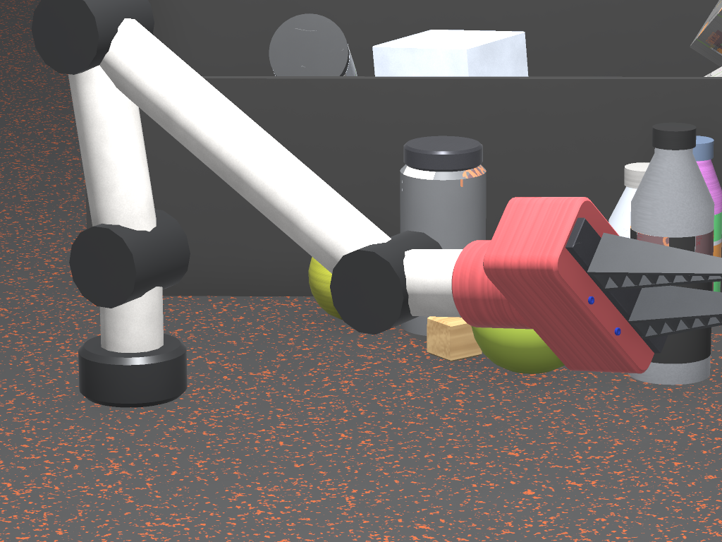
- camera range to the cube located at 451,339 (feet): 7
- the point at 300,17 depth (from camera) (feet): 8
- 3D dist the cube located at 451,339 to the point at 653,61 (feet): 2
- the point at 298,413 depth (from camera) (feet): 6
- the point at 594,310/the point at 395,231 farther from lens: point at 395,231
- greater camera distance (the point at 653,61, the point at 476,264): point at 653,61
